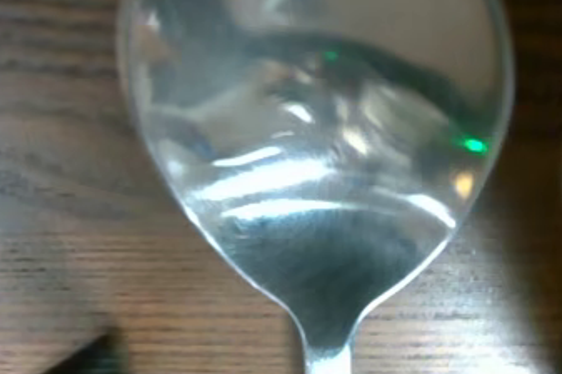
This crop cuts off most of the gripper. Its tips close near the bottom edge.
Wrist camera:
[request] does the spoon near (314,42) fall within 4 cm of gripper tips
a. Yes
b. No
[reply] b. No
